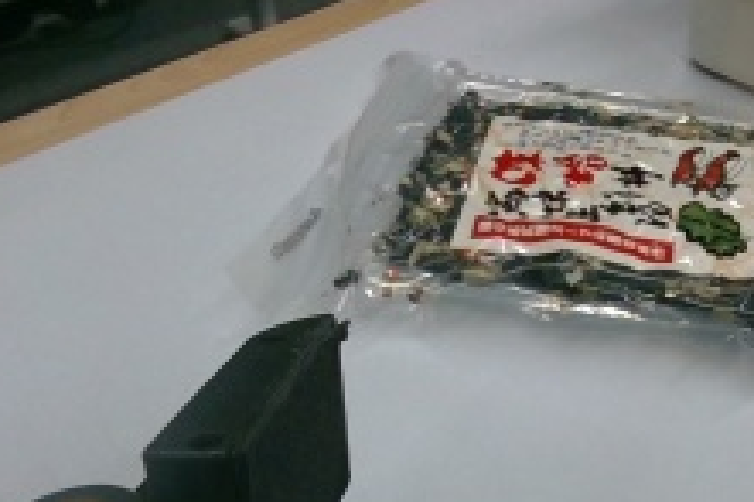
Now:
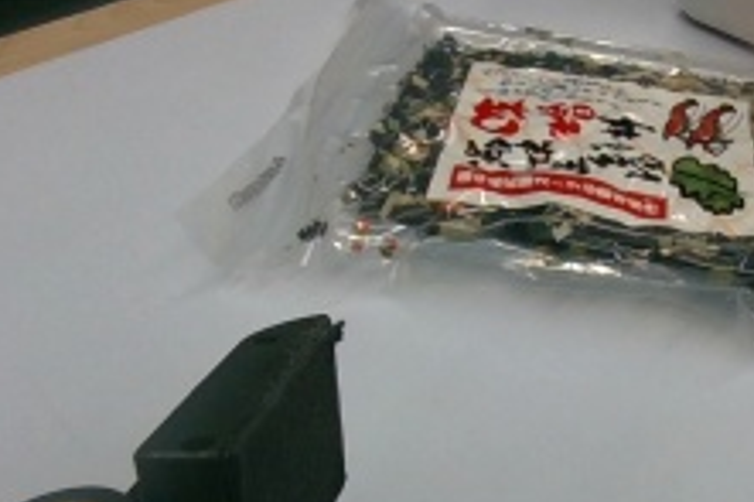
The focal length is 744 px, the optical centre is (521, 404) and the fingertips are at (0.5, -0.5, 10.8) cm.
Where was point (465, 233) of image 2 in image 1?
[486, 279]
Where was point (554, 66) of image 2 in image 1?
[569, 118]
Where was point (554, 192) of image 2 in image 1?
[568, 240]
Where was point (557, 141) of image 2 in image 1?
[572, 190]
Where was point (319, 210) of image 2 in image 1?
[352, 259]
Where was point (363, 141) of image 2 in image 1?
[392, 195]
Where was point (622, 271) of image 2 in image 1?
[631, 312]
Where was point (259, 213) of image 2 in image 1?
[298, 262]
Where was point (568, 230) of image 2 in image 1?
[580, 275]
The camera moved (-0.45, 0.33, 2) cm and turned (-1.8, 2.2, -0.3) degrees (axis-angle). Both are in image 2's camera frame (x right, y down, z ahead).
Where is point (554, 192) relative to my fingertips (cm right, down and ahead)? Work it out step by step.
Same point in image 1: (568, 240)
Lens distortion: small
Corrected for the turn = (568, 240) rotated by (1.8, -2.2, 0.3) degrees = (541, 216)
Disparity in y = 216 - 192 = 24 px
Pixels from centre = 216 - 404 = -188 px
Depth = (focal length * move down - pixels from centre * move ahead) / disparity = (744 * 0.33 - (-188) * 2) / 24 = (245.52 - (-376)) / 24 = 621.52 / 24 = 25.9 cm
Right of the camera = (x - centre x) * depth / focal length = (554 - 521) * 25.9 / 744 = 1.1 cm
Down from the camera = (y - centre y) * depth / focal length = (192 - 404) * 25.9 / 744 = -7.4 cm
From the fingertips = (right, down, depth) - fingertips = (1.1, -7.4, 25.9) - (0.5, -0.5, 10.8) = (0.6, -6.9, 15.1) cm
Between the fingers? no
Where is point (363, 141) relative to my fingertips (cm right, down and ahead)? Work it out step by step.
Same point in image 1: (392, 195)
Lens distortion: small
Corrected for the turn = (392, 195) rotated by (1.8, -2.2, 0.3) degrees = (362, 167)
Disparity in y = 167 - 141 = 26 px
Pixels from centre = 167 - 404 = -237 px
Depth = (focal length * move down - pixels from centre * move ahead) / disparity = (744 * 0.33 - (-237) * 2) / 26 = (245.52 - (-474)) / 26 = 719.52 / 26 = 27.7 cm
Right of the camera = (x - centre x) * depth / focal length = (363 - 521) * 27.7 / 744 = -5.9 cm
Down from the camera = (y - centre y) * depth / focal length = (141 - 404) * 27.7 / 744 = -9.8 cm
From the fingertips = (right, down, depth) - fingertips = (-5.9, -9.8, 27.7) - (0.5, -0.5, 10.8) = (-6.4, -9.3, 16.9) cm
Between the fingers? no
